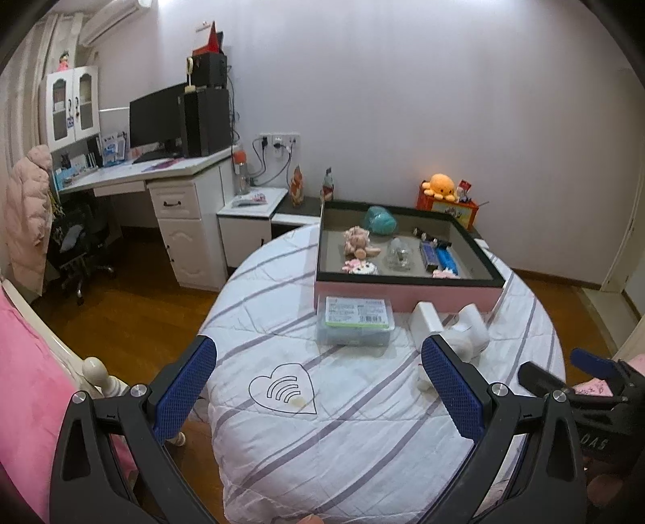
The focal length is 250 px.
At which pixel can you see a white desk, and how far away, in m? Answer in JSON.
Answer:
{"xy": [167, 172], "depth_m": 0.947}

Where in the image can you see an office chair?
(81, 242)

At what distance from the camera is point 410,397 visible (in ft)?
0.72

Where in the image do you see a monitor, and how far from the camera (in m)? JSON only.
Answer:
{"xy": [155, 117], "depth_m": 1.117}

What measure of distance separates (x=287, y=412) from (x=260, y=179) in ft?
4.83

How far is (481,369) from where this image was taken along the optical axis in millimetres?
238

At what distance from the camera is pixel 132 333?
1049mm

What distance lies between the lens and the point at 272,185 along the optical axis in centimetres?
148.5

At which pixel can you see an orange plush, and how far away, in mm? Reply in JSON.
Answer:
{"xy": [442, 186], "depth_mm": 1151}

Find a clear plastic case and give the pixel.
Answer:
(355, 321)

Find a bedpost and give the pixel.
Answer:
(97, 369)

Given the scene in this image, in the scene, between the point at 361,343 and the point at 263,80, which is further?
the point at 263,80

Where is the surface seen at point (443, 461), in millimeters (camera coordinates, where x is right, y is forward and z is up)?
(118, 155, -183)

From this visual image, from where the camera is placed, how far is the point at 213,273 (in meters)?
1.28

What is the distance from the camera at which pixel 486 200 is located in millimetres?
1320

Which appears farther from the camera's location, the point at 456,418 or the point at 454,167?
the point at 454,167

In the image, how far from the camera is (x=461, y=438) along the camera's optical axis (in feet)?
0.56

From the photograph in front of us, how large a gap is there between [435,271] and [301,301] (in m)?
0.21

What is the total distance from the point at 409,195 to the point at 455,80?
80.0 centimetres

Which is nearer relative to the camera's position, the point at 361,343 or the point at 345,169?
the point at 361,343

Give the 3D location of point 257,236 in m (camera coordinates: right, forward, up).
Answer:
(-0.310, 1.273, 0.155)

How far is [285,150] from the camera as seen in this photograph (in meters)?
1.35

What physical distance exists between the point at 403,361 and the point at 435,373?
0.18 meters
